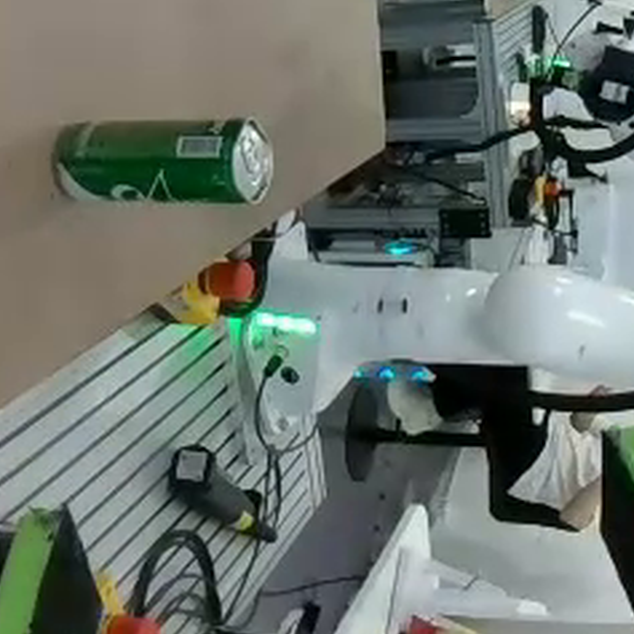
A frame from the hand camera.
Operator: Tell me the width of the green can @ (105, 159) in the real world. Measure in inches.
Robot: 1.9 inches
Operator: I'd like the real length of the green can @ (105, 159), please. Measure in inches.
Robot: 5.6 inches
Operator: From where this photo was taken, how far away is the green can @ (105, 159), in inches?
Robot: 23.5 inches
